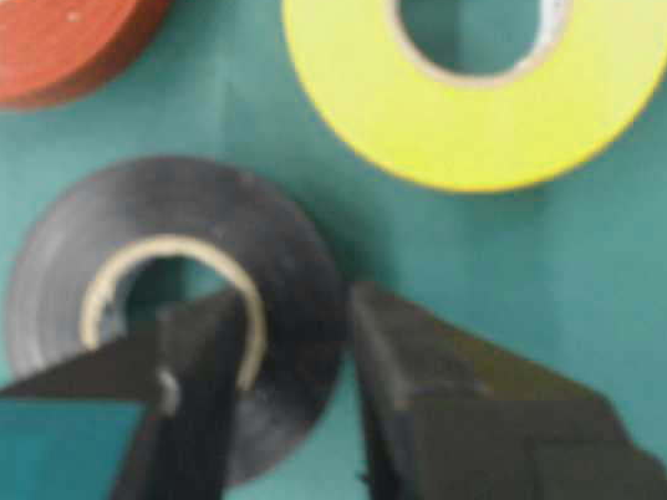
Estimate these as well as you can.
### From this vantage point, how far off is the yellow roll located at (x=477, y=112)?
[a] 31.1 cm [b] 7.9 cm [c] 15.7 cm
[c] 15.7 cm

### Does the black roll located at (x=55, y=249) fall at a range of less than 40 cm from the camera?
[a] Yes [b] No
[a] Yes

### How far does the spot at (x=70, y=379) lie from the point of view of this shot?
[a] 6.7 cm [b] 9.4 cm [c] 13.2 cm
[b] 9.4 cm

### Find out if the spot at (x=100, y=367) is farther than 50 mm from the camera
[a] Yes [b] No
[a] Yes

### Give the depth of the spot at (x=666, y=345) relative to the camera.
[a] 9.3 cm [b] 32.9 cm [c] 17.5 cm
[c] 17.5 cm

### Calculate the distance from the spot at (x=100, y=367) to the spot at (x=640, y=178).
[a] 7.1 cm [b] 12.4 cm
[b] 12.4 cm

